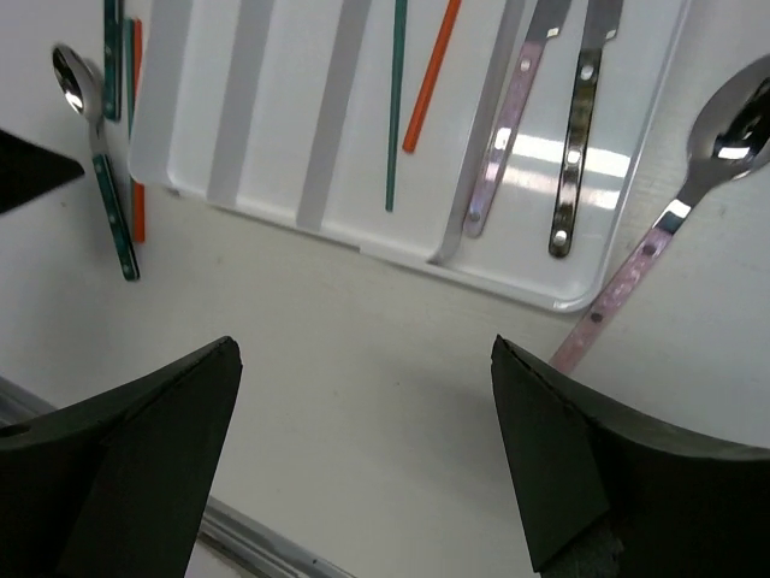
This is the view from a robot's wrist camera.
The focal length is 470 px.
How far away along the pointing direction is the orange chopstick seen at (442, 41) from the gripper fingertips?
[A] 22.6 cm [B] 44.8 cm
[A]
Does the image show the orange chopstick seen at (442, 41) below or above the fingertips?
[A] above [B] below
[A]
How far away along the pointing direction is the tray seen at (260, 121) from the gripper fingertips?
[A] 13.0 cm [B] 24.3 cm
[B]
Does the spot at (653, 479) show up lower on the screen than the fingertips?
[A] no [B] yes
[B]
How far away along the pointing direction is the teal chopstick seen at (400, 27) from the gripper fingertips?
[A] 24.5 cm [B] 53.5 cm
[A]
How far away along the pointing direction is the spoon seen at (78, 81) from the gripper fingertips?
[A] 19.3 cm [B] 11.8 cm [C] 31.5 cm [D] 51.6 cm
[C]
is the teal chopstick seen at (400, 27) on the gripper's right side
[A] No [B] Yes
[B]
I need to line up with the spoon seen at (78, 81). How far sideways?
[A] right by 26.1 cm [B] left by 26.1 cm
[B]
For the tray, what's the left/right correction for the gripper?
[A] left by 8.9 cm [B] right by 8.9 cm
[A]
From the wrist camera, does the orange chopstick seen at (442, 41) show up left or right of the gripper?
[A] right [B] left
[A]
